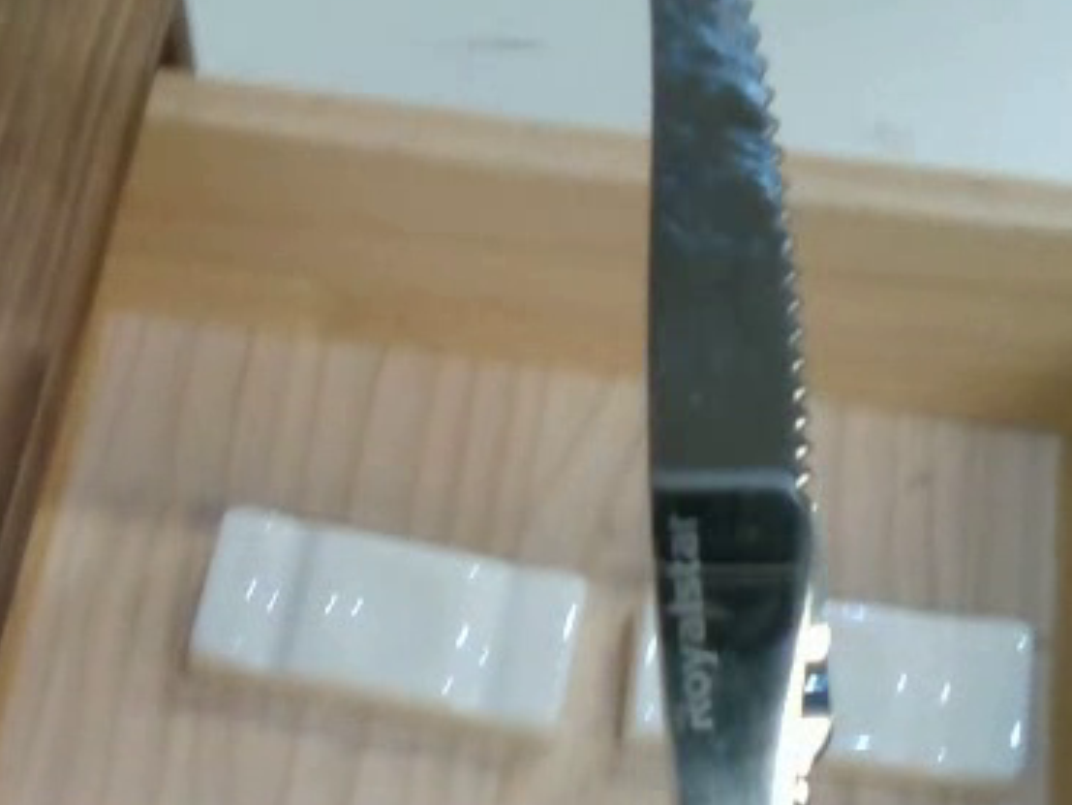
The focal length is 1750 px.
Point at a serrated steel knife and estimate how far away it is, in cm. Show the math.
Position in the image: (730, 446)
Edges: (652, 419), (806, 410)
Size in the image = √((806 − 652)² + (419 − 410)²) = 154 px
Actual size ≈ 1.4 cm
Depth = focal length × actual size ÷ size in the image = 1750 × 1.4 ÷ 154 = 15.9 cm
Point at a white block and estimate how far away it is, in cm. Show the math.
Position in the image: (335, 608)
Edges: (207, 583), (571, 660)
Size in the image = √((571 − 207)² + (660 − 583)²) = 372 px
Actual size ≈ 10.2 cm
Depth = focal length × actual size ÷ size in the image = 1750 × 10.2 ÷ 372 = 48.0 cm
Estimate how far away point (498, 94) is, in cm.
60.4
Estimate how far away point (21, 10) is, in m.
0.441
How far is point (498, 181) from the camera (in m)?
0.460
